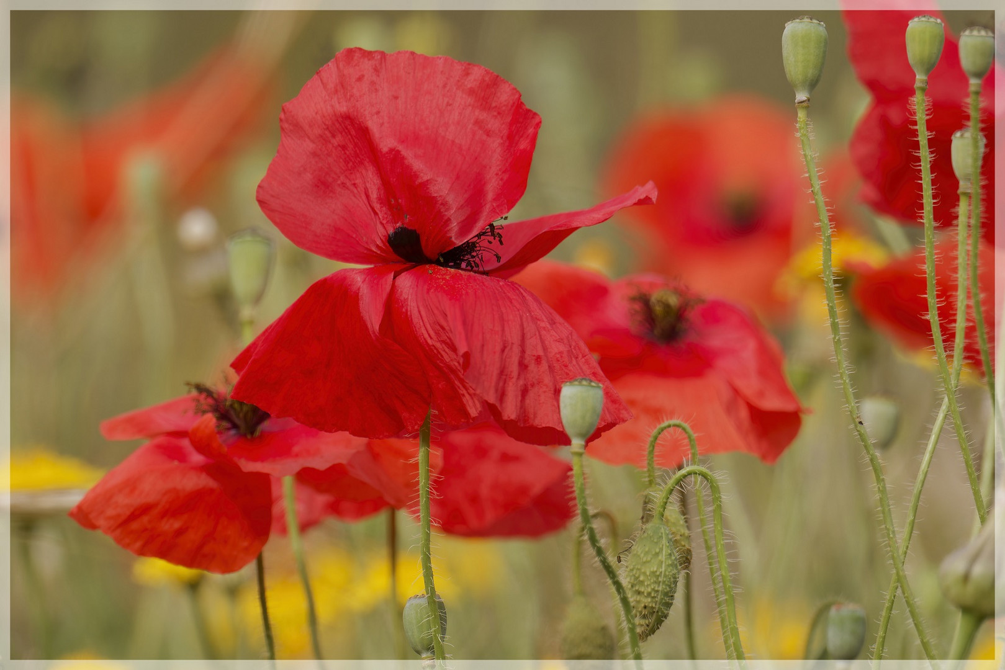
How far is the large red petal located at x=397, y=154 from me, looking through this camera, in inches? 13.8 inches
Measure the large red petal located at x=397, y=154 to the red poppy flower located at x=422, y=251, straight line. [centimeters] 2.5 centimeters
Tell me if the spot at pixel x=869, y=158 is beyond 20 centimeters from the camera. yes
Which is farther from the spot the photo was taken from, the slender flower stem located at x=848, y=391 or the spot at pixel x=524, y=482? the spot at pixel x=524, y=482
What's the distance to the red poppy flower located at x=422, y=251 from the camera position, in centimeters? 36.5 centimeters
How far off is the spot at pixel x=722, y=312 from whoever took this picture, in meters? 0.459 meters
